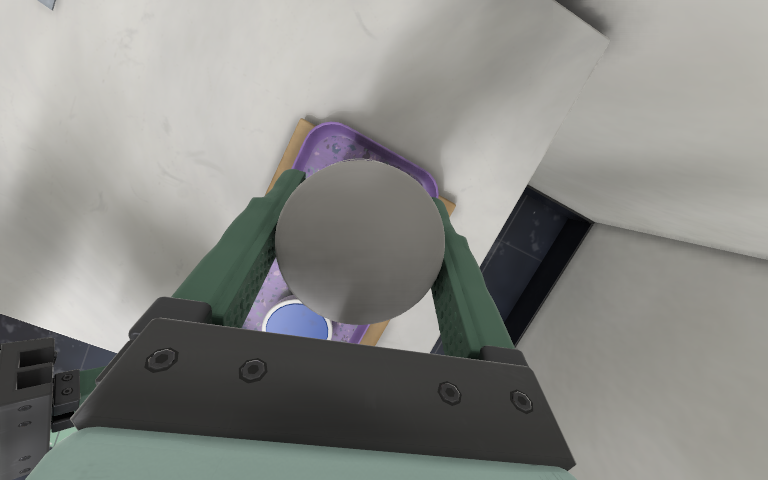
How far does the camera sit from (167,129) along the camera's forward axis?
0.244 metres

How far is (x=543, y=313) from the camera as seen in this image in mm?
1065

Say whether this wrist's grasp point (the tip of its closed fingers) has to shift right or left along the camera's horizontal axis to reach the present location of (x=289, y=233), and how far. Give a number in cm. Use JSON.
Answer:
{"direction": "left", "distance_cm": 2.2}

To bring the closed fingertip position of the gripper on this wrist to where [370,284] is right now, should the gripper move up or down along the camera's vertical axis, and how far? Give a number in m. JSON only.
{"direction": "down", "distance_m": 0.040}

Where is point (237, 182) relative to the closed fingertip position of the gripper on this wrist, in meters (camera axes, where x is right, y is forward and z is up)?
(-0.115, 0.092, 0.026)

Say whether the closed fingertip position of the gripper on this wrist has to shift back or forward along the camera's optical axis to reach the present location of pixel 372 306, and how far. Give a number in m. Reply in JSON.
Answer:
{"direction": "back", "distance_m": 0.054}

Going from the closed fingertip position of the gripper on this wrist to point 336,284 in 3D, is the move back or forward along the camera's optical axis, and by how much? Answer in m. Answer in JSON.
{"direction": "back", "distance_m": 0.057}

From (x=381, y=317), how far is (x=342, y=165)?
0.057 metres

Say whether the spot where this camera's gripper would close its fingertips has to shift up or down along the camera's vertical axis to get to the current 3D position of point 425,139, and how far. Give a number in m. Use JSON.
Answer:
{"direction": "up", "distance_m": 0.064}

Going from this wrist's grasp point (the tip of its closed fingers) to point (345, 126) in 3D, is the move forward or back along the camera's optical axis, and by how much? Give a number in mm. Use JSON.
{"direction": "forward", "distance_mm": 66}

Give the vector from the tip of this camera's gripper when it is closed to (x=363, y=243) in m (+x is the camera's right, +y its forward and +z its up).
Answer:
(0.004, -0.060, -0.025)

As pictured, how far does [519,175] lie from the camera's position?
0.277 m

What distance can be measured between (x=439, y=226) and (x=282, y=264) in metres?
0.057

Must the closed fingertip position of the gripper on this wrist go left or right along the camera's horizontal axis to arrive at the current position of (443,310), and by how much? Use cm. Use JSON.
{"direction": "right", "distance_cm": 3.2}

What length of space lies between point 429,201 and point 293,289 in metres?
0.057

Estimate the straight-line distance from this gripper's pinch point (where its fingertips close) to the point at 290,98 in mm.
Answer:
139

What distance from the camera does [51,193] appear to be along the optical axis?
24.8 centimetres

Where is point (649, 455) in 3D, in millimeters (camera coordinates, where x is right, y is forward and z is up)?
(557, 633, -452)

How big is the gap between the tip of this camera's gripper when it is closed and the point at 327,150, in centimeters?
9.9

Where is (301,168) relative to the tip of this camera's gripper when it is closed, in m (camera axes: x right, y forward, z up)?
(-0.056, 0.079, 0.035)
